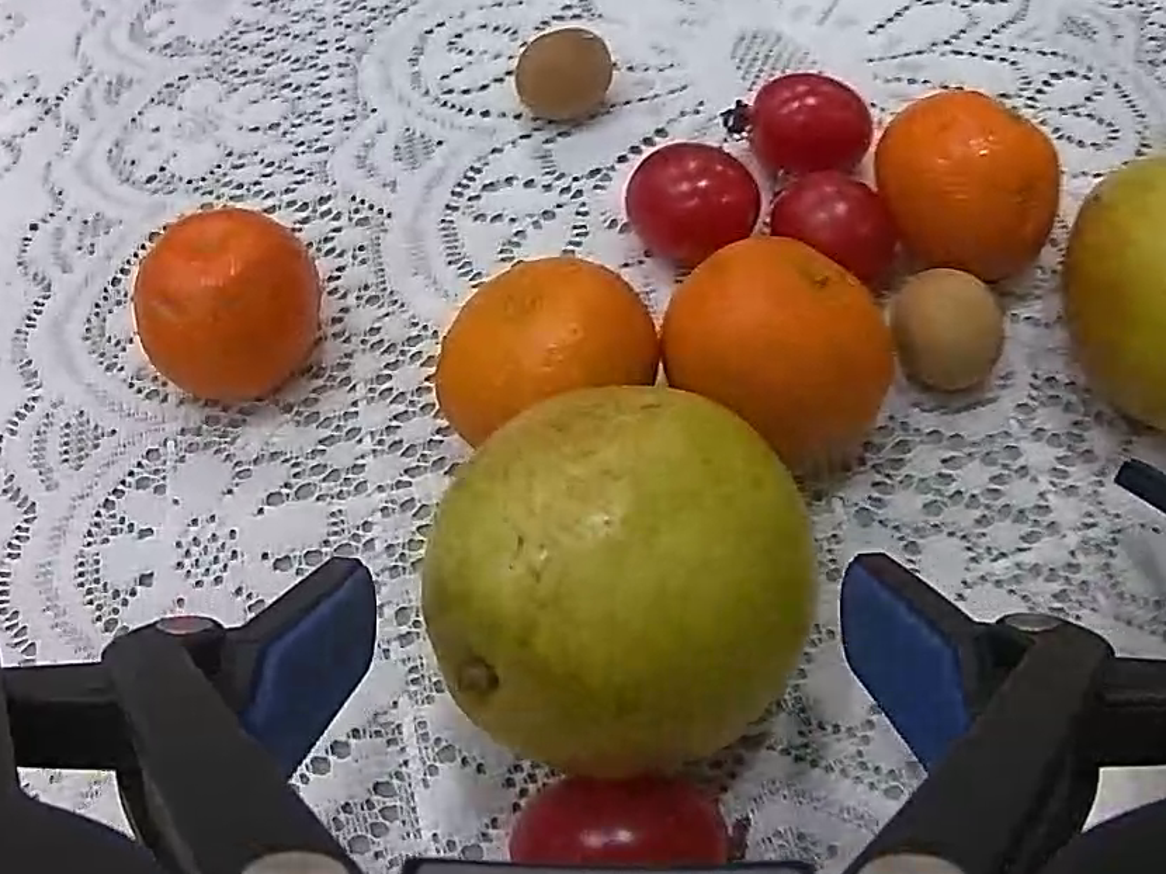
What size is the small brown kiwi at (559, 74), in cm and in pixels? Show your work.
Physical span ≈ 2.7 cm
Edges: (514, 74), (613, 74)
Apparent span = 613 - 514 = 99 px
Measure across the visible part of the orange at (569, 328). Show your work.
Physical span ≈ 4.4 cm
Edges: (434, 377), (643, 302)
Apparent span = √((643 - 434)² + (377 - 302)²) = 222 px
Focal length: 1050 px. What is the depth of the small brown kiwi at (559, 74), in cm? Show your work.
Distance from the camera = focal length × physical span / apparent span = 1050 × 2.7 / 99 = 28.6 cm
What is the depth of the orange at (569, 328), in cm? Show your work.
Distance from the camera = focal length × physical span / apparent span = 1050 × 4.4 / 222 = 20.8 cm
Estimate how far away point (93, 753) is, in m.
0.088
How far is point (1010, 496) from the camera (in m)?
0.215
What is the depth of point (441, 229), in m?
0.271
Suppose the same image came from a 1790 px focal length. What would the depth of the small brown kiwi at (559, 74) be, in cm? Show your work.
Distance from the camera = focal length × physical span / apparent span = 1790 × 2.7 / 99 = 48.8 cm
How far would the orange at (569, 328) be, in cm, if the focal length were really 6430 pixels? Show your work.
Distance from the camera = focal length × physical span / apparent span = 6430 × 4.4 / 222 = 127.4 cm
